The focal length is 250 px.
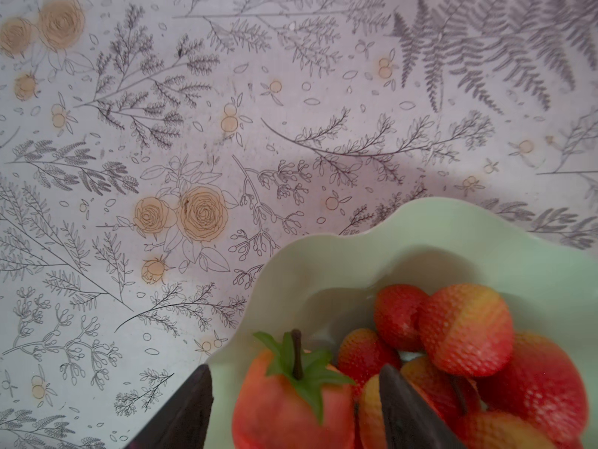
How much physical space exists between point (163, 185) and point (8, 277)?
14.6 centimetres

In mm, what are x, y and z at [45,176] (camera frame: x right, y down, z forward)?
(-200, -35, 199)

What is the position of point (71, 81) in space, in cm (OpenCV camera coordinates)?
(-17.7, -10.4, 19.9)

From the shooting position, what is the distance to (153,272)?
0.625 feet

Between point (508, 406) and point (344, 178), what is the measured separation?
0.14 metres

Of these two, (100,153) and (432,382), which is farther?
(100,153)

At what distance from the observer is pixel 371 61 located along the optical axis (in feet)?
0.59

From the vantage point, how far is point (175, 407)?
0.07 m

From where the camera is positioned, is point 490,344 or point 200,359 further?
point 200,359

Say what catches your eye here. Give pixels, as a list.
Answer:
- strawberry [285,408]

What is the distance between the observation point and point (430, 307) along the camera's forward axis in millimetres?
114

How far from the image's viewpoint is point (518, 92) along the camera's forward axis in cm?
17.1

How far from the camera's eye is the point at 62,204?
197 millimetres

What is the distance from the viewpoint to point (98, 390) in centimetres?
19.2

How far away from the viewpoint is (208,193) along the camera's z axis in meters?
0.19

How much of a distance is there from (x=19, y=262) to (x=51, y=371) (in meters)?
0.09
